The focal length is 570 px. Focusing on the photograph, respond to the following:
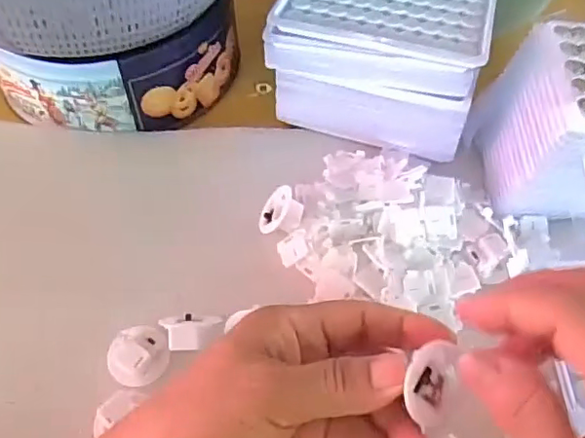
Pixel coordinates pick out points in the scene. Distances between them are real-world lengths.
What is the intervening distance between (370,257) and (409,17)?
0.492 feet

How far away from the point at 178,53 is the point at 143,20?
0.036m

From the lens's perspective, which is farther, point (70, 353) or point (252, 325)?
point (70, 353)

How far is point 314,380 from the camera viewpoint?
22.0 cm

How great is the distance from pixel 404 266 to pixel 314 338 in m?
0.117

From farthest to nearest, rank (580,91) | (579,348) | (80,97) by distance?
1. (80,97)
2. (580,91)
3. (579,348)

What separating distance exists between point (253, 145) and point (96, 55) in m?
0.119

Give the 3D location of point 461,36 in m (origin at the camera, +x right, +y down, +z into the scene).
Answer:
(0.101, -0.109, 0.343)

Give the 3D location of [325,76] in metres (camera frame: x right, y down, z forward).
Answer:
(0.021, -0.093, 0.374)

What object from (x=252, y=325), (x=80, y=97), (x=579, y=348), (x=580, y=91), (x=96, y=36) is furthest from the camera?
(x=80, y=97)

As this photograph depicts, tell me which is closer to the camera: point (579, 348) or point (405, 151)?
point (579, 348)

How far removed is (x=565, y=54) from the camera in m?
0.321

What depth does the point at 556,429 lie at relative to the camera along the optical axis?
0.187 meters

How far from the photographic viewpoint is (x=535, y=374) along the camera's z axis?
0.200m

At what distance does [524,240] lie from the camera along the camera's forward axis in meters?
0.364

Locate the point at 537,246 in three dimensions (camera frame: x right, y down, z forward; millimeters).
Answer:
(156, 18, 363)

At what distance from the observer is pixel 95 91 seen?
37.6 cm

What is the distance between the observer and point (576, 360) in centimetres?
18.6

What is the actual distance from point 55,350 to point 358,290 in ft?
0.562

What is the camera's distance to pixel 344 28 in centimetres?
34.7

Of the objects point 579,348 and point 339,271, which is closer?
point 579,348

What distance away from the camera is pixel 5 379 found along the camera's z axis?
30.0 centimetres

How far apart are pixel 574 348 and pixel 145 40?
297mm
